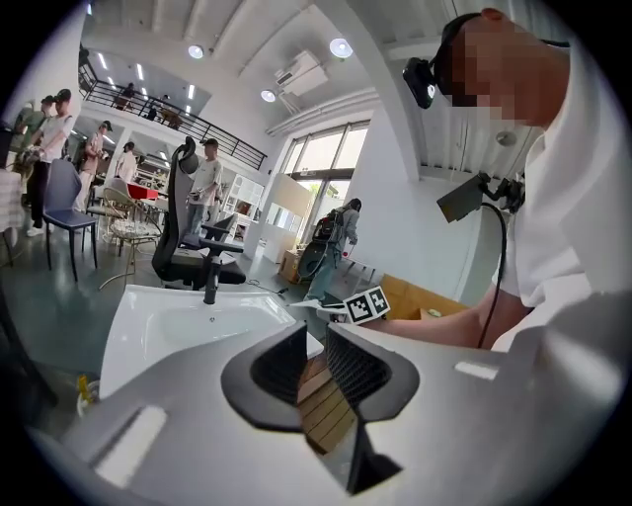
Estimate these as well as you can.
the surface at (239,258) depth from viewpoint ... 283 centimeters
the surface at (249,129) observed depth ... 462 centimeters
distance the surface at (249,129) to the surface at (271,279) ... 598 centimeters
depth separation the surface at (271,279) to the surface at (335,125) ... 148 centimeters
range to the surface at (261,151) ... 540 centimeters
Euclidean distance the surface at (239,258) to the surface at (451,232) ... 377 centimeters
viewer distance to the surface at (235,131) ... 431 centimeters
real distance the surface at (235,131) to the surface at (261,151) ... 133 centimeters
